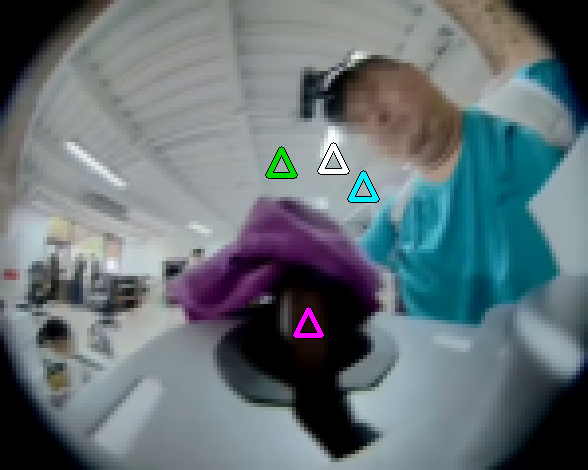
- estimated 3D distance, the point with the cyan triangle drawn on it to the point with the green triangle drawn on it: 203 cm
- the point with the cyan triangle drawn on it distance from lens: 305 cm
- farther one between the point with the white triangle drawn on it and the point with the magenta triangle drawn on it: The point with the white triangle drawn on it
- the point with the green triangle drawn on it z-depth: 226 cm
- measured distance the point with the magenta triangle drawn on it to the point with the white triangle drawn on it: 269 cm
